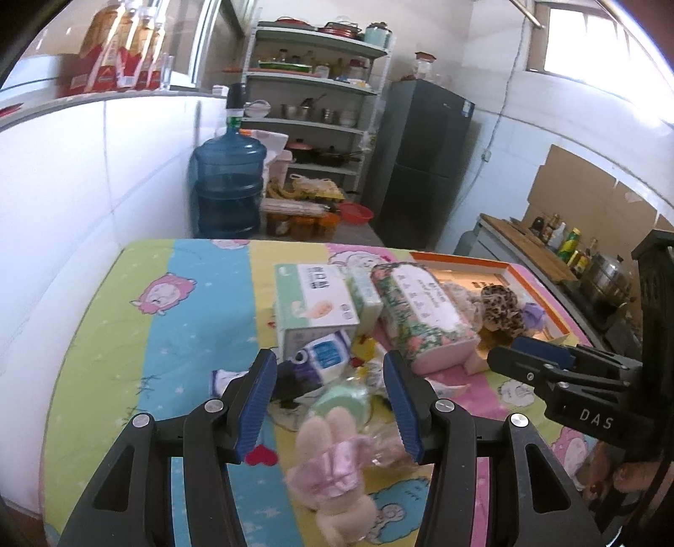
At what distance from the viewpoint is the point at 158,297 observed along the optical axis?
27.8 cm

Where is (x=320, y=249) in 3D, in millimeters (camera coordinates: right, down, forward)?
(-21, -65, 436)

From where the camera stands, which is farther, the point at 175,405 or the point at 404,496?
the point at 175,405

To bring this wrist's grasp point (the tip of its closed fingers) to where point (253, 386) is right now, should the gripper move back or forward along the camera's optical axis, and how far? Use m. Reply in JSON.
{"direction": "back", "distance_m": 0.043}

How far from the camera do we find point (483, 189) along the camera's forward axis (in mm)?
1759

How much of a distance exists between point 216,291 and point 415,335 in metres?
0.242

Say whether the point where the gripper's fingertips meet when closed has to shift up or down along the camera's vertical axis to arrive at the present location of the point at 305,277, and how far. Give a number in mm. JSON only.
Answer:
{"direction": "up", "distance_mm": 45}

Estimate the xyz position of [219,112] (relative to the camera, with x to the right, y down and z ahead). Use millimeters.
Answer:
(-568, -883, 992)

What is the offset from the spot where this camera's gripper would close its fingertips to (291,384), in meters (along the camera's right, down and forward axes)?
(-0.032, 0.040, 0.060)

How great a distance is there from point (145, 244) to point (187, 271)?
12.8cm

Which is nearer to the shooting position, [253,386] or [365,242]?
[253,386]

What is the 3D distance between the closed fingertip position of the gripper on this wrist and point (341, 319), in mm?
92

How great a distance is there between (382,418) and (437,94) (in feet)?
6.713

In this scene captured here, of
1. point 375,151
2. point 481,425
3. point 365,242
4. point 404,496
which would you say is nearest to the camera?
point 481,425

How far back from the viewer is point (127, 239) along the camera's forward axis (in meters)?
0.369

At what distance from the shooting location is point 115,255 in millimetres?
323

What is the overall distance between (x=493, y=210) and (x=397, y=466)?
6.812 ft

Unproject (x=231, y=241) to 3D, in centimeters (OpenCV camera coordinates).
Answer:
(-16.7, -7.7, 40.3)

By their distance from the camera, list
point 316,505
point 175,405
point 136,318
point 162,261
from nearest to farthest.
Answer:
point 316,505, point 175,405, point 136,318, point 162,261

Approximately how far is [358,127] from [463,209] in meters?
1.159

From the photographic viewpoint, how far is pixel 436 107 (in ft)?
4.776

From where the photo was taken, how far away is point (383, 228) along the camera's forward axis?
6.924ft

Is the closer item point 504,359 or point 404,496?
point 504,359

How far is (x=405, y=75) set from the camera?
1.659 metres

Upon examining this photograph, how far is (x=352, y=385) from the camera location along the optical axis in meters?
0.193

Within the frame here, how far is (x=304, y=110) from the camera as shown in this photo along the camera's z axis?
1.613 metres

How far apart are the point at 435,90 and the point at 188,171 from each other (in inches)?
68.17
